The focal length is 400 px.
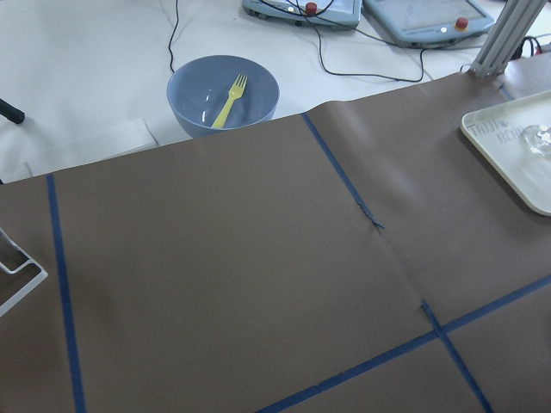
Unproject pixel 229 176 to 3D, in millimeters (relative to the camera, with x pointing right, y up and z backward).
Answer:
(-68, 47, -586)

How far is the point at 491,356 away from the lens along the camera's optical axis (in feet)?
1.548

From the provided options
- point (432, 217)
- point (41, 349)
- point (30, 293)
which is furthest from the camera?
point (432, 217)

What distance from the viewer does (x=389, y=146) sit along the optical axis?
2.127ft

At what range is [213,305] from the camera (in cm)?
47.7

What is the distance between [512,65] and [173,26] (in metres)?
0.749

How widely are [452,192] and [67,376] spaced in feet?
1.835

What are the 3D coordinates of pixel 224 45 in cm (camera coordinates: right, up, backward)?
(-11.9, 37.7, -92.3)

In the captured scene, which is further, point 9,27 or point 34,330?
point 9,27

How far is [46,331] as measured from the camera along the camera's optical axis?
0.443 meters

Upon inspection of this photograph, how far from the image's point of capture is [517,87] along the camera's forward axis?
0.763 meters

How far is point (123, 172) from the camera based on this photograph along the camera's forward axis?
1.878 feet

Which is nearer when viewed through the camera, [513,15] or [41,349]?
[41,349]

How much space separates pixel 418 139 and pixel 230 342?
1.459 ft

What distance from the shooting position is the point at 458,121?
696mm

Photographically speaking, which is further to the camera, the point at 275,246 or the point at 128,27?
the point at 128,27

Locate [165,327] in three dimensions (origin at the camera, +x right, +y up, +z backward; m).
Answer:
(-0.126, -0.136, -0.458)

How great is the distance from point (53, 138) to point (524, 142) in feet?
2.726

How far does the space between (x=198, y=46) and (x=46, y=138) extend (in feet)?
1.284

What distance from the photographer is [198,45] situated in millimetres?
916

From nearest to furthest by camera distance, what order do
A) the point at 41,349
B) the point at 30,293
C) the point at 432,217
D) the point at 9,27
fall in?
the point at 41,349 < the point at 30,293 < the point at 432,217 < the point at 9,27

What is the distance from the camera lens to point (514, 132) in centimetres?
69.3

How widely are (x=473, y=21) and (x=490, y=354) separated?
0.880 meters
